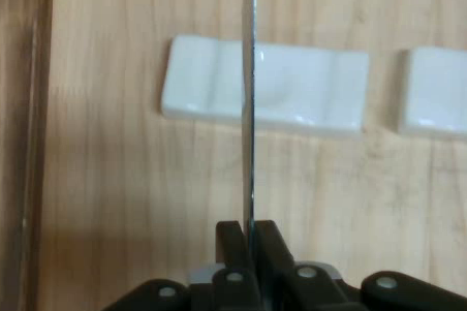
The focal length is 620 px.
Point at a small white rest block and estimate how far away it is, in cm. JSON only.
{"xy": [442, 85], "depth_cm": 31.6}
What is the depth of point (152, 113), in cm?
34.9
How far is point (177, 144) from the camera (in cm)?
34.5
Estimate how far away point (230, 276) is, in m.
0.152
